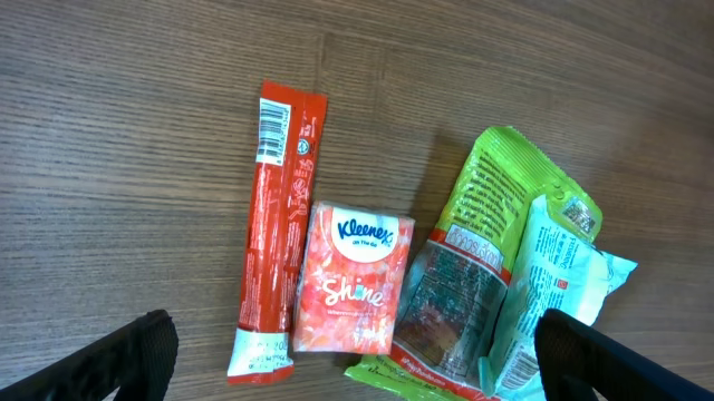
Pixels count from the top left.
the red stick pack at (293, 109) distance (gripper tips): 128 millimetres.
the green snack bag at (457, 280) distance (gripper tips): 126 millimetres.
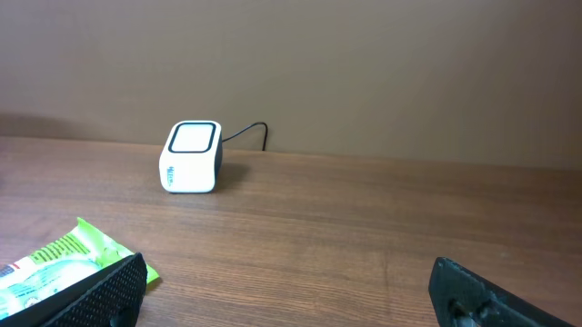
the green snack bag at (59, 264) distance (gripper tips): 295 millimetres.
